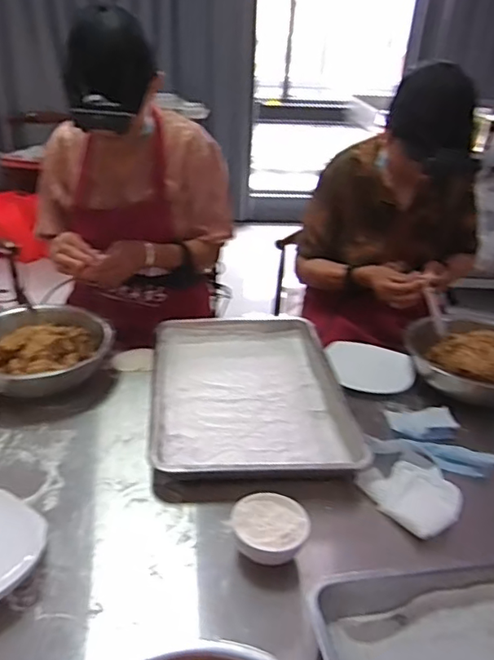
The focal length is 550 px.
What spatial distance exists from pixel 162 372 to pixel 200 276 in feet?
1.105

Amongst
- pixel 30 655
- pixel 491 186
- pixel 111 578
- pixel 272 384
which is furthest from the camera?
pixel 491 186

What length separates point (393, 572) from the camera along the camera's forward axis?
594 millimetres

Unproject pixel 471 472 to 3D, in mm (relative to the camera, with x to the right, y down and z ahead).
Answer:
(338, 216, 823)

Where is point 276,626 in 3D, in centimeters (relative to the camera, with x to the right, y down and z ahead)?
(3.5, 34.9, 61.5)

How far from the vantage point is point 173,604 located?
0.613 meters

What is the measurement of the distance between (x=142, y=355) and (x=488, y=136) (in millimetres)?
1688

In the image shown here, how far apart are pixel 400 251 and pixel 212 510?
79.7 centimetres

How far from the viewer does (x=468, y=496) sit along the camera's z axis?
0.839m

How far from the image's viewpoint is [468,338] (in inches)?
40.40

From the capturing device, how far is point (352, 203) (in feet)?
4.152

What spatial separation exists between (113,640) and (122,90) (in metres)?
0.843

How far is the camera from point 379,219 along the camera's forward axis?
126.3 cm

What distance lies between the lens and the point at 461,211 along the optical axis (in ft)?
4.113

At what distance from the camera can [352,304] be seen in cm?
124.7

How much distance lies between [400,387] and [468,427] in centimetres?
15.3

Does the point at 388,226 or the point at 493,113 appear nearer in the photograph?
the point at 388,226

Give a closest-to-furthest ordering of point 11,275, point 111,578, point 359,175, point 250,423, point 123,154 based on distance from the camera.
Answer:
point 111,578 → point 250,423 → point 123,154 → point 359,175 → point 11,275

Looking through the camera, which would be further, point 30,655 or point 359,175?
point 359,175

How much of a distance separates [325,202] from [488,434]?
2.050 feet

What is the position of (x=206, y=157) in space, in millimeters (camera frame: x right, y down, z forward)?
(-84, -348, 1153)

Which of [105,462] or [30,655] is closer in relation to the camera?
[30,655]

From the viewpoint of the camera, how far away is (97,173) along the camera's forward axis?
1157mm
